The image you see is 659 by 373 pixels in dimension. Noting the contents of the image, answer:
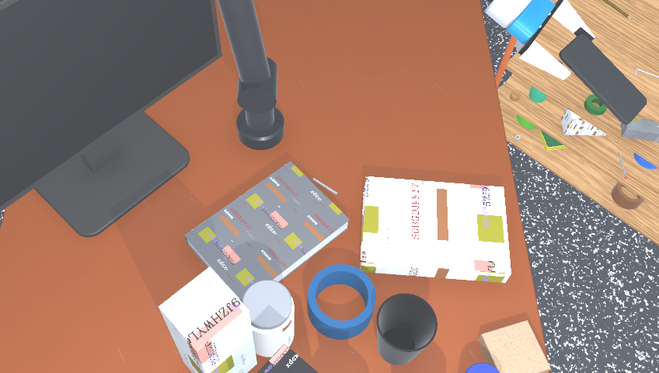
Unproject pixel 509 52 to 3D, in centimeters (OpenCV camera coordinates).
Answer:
(54.6, -40.7, 202.8)

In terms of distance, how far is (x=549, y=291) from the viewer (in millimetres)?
2017

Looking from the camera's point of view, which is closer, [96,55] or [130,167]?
[96,55]

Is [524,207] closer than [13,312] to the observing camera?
No

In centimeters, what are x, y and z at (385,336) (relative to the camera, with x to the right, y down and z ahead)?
(8.1, 21.7, 97.1)

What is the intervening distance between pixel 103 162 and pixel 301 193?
327 mm

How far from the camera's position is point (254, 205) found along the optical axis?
1.05 meters

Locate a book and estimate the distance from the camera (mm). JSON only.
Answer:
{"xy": [267, 230], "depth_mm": 1026}

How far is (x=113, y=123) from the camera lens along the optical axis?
3.370 feet

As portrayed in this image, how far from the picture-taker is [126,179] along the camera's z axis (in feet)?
3.55

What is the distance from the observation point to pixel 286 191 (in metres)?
1.06

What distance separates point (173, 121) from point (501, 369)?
670 mm

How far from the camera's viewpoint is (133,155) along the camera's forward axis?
110.9cm

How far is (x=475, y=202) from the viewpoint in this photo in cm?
106.4

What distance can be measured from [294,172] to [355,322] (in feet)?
0.90

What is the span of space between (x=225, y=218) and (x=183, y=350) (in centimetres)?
24.7

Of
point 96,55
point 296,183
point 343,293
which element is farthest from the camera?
point 296,183

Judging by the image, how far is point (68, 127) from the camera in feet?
3.14
